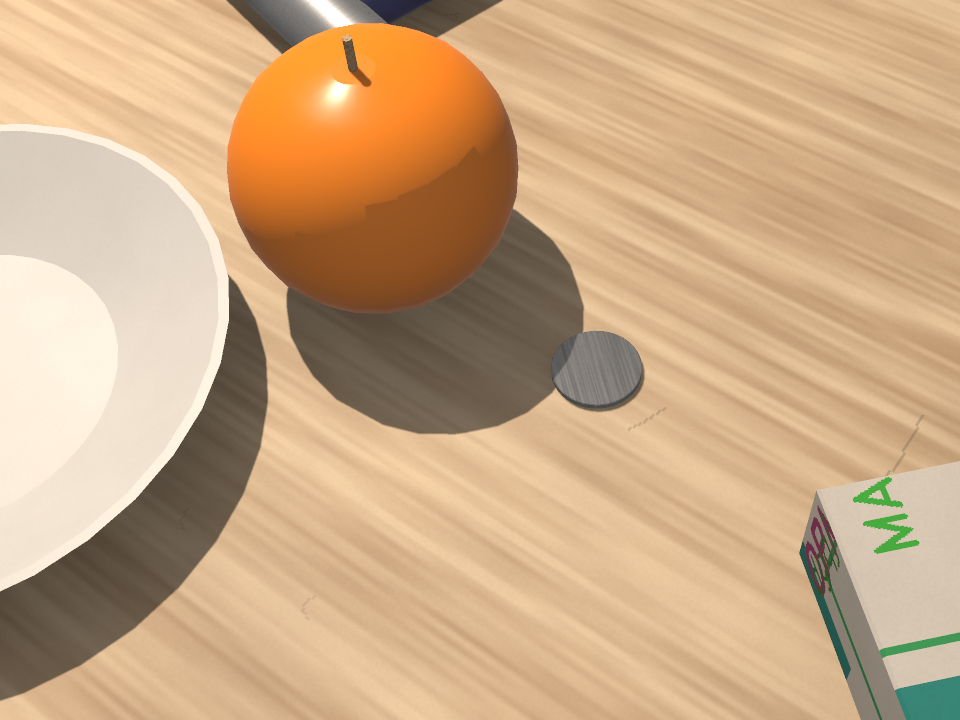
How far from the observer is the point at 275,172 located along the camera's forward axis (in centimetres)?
32.8

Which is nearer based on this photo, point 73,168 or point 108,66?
point 73,168

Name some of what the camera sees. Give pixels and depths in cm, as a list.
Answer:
- coin (596, 369): 35.9 cm

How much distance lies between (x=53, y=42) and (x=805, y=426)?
11.62 inches

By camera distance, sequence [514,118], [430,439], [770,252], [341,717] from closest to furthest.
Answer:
1. [341,717]
2. [430,439]
3. [770,252]
4. [514,118]

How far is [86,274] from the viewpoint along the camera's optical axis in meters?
0.389

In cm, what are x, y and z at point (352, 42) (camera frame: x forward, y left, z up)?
(32.3, 3.2, 7.9)

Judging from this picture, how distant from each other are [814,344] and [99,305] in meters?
0.207

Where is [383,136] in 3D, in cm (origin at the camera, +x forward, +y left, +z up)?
(32.2, 2.4, 5.6)

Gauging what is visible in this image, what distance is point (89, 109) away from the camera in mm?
438

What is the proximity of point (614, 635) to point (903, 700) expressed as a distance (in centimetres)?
7.3

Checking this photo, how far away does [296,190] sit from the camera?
1.069 feet

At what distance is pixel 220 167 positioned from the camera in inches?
16.45

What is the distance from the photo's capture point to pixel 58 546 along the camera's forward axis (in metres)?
0.315

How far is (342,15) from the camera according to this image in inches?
16.38

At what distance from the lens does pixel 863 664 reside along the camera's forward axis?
11.32 inches

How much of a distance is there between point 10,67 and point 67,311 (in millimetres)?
121

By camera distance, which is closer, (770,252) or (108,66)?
(770,252)
